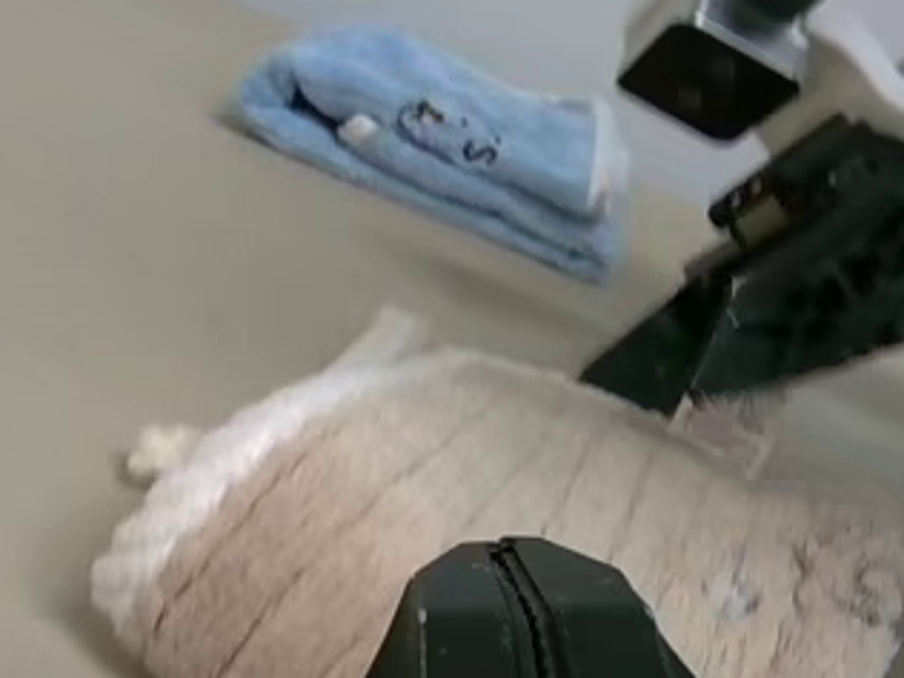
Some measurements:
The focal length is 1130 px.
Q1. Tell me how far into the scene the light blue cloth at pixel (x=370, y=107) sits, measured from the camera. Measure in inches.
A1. Looks like 16.7 in.

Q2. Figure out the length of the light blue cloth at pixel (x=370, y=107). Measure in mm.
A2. Roughly 149 mm.

